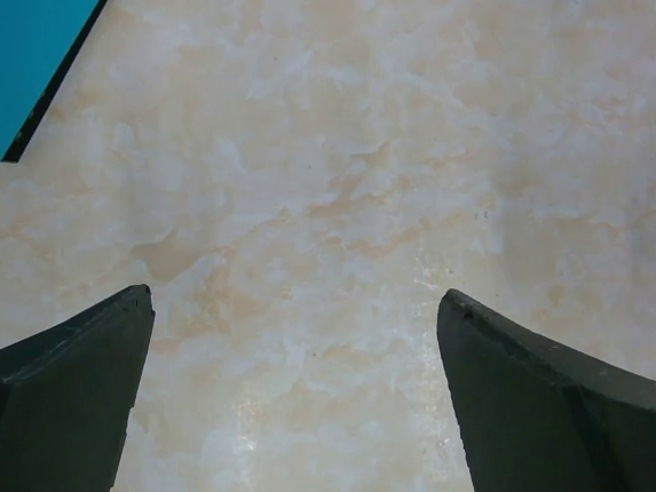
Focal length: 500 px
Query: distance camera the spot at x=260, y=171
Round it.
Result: around 31cm
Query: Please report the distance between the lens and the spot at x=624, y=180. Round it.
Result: around 36cm
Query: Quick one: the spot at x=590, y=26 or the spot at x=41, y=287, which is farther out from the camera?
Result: the spot at x=590, y=26
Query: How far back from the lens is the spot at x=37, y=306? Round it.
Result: around 29cm
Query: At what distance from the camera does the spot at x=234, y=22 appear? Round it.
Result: around 31cm
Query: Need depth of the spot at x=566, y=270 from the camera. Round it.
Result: around 35cm
